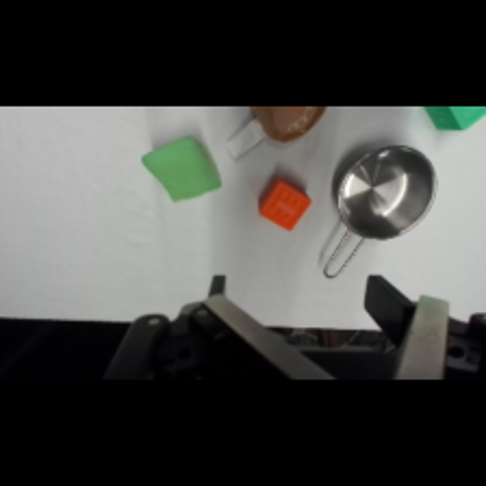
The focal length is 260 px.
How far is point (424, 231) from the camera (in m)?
0.44
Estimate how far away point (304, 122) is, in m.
0.32
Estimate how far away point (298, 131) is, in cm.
32.4
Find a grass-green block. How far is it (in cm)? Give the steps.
Position in the image: (185, 168)
Endpoints: (159, 181), (210, 158)
Size in pixels = sqrt((210 - 159)**2 + (181 - 158)**2) = 56 px
Actual size ~ 8.2 cm
Distance from the camera = focal length * actual size / size in pixels = 260 * 8.2 / 56 = 38.1 cm
